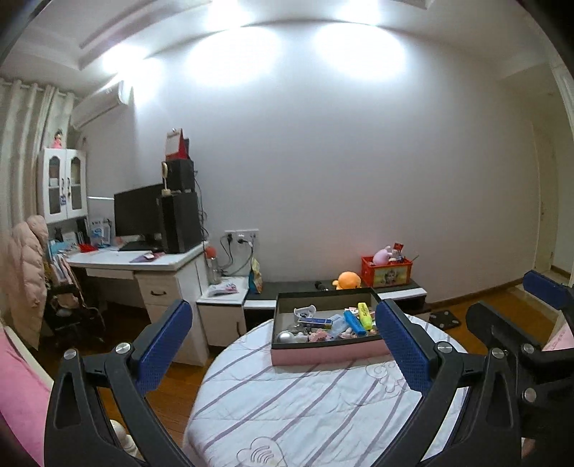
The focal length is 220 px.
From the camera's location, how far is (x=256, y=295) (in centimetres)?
137.7

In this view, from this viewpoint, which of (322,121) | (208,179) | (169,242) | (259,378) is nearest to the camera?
(259,378)

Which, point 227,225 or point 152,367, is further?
point 227,225

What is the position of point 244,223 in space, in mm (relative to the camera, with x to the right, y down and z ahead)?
(-259, -92, 1521)

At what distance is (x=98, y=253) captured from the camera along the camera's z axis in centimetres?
134.3

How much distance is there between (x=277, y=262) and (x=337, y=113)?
1.14 meters

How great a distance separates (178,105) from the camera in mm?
1379

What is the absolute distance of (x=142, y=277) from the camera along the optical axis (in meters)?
1.06

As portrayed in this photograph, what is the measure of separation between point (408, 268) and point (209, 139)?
164.6 cm

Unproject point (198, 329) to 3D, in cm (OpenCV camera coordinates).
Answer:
(-51.9, 58.5, 123.0)

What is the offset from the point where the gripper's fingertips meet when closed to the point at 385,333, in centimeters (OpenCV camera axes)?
(5.3, 1.5, -3.5)

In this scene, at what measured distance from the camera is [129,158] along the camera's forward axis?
1483mm

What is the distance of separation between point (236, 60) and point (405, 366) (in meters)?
1.91

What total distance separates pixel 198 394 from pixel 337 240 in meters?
1.34

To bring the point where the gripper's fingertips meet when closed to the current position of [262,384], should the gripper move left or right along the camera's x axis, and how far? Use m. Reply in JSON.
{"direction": "left", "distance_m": 0.035}

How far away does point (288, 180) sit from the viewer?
1448 mm

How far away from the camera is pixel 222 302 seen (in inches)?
48.72

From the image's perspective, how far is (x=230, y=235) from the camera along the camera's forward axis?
5.034 ft

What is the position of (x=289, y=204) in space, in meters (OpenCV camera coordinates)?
(0.054, -0.215, 1.478)

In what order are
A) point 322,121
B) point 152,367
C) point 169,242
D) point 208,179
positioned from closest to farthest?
point 152,367 → point 169,242 → point 322,121 → point 208,179

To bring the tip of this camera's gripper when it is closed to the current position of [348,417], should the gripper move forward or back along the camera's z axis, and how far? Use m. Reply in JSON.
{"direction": "forward", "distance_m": 0.116}

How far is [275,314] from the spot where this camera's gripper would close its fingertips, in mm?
406

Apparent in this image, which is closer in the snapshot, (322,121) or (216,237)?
(322,121)

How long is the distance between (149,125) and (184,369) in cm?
187.1

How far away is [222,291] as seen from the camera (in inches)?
52.18

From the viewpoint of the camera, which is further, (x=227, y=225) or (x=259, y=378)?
(x=227, y=225)

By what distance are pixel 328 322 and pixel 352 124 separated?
1.38m
